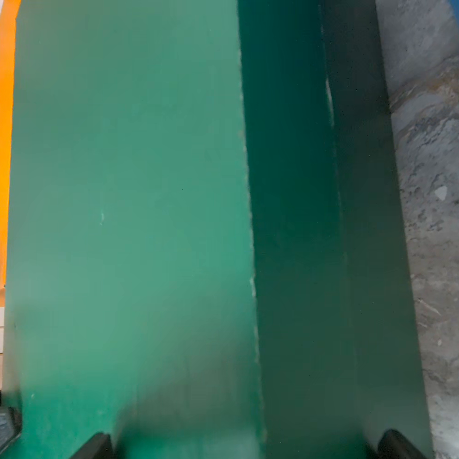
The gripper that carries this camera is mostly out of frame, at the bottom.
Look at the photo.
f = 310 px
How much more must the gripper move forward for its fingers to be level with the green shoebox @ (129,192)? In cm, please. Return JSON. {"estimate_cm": 2.9}
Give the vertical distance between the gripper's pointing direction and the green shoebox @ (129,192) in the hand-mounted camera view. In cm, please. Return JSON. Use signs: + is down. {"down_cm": -6.7}
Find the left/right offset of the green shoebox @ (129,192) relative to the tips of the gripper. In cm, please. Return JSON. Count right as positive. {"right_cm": -3.6}
